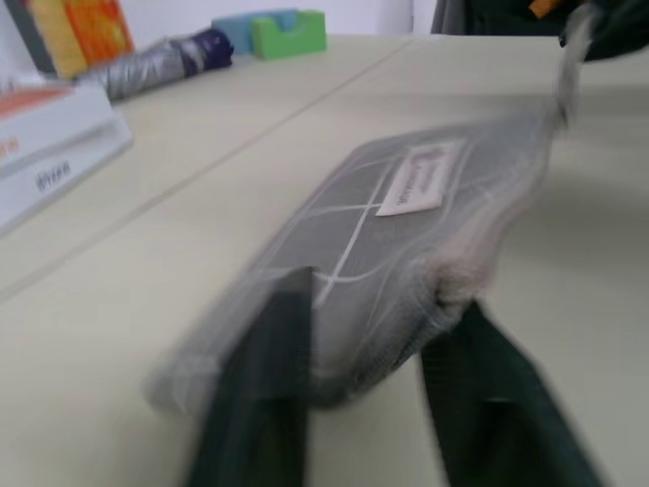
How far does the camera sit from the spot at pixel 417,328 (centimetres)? 6.8 centimetres.
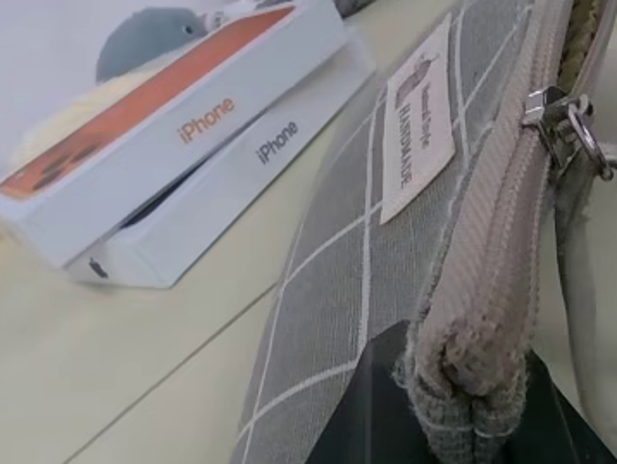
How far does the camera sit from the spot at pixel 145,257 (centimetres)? 28.6 centimetres.
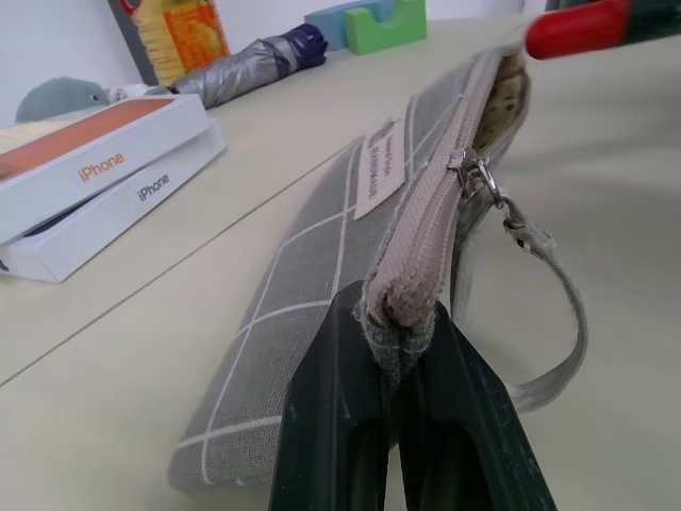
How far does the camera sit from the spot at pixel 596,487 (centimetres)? 9.5 centimetres.
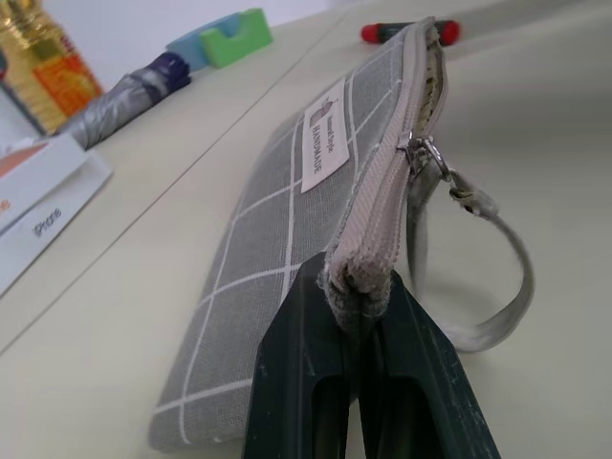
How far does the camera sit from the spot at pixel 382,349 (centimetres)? 6.3 centimetres.
